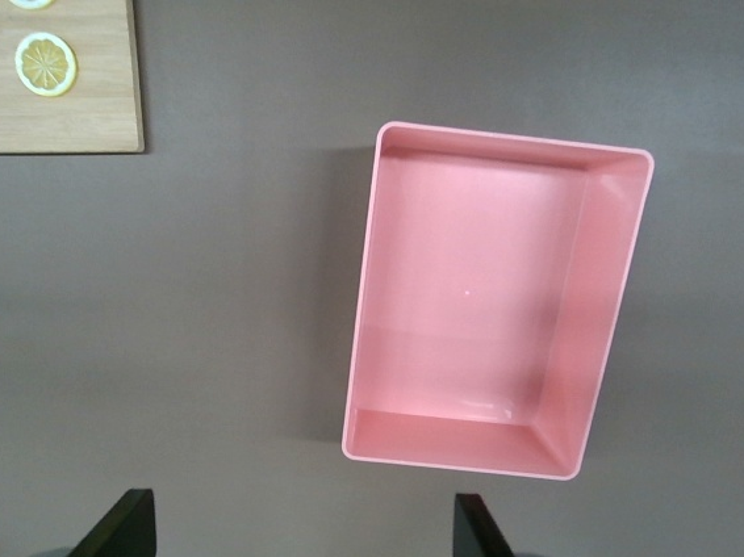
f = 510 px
<question>For a straight-on approach to the bin at 604,315, what lateral and vertical repositioning does the gripper need first?
1) left: 0.265 m, up: 0.024 m
2) right: 0.265 m, down: 0.024 m
3) right: 0.265 m, up: 0.024 m
4) left: 0.265 m, down: 0.024 m</question>
<answer>3</answer>
<question>Tell me how much farther the gripper must advance to line up with the bin at 604,315.
1) 1.663 m
2) 0.964 m
3) 0.559 m
4) 0.324 m</question>
<answer>4</answer>
